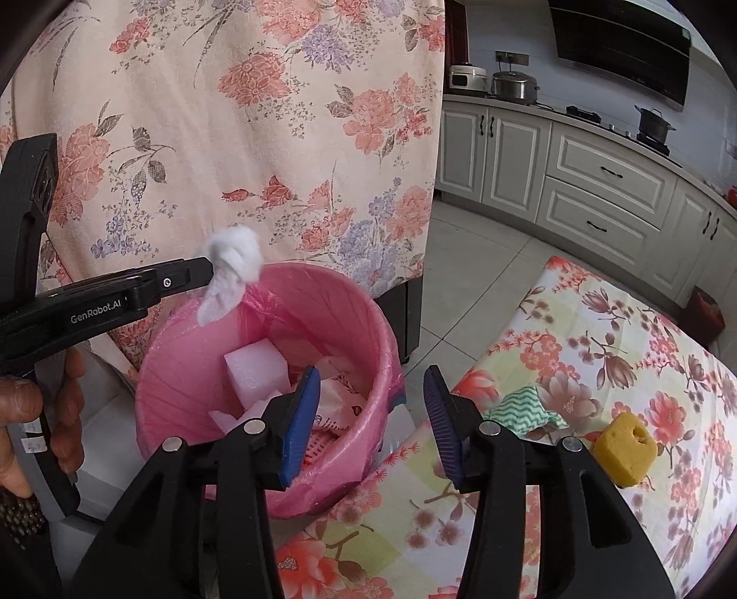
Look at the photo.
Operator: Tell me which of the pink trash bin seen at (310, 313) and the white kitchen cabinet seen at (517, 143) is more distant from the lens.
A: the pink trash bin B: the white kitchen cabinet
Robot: B
